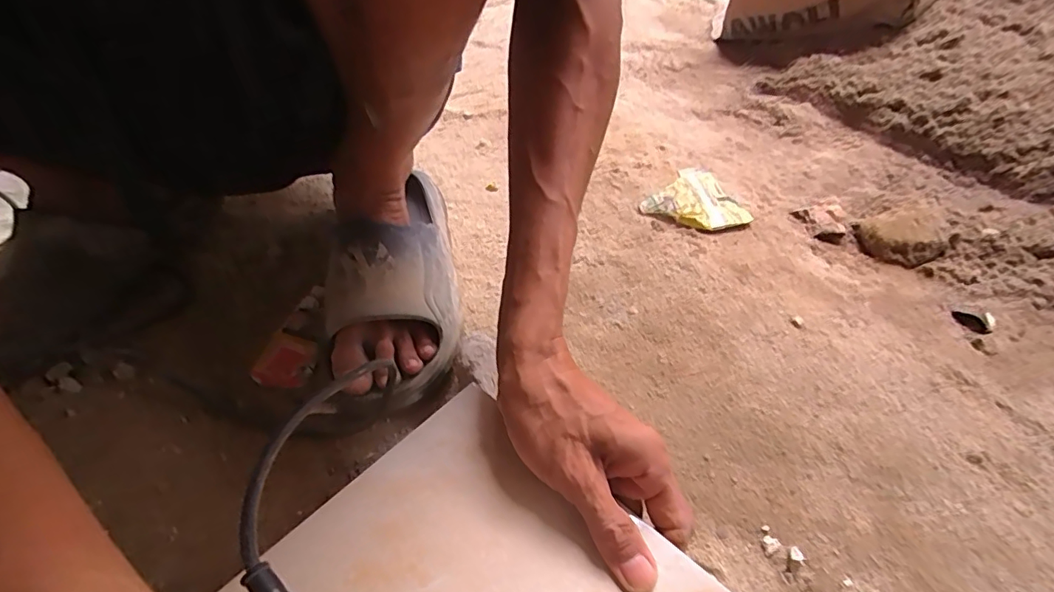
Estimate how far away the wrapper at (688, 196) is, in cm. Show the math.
Endpoints: (652, 194), (751, 222)
Real size ≈ 12.4 cm
Size in the image = √((751 - 652)² + (222 - 194)²) = 103 px
Focal length ≈ 510 px
Depth = focal length · real size / size in the image = 510 · 12.4 / 103 = 61.4 cm
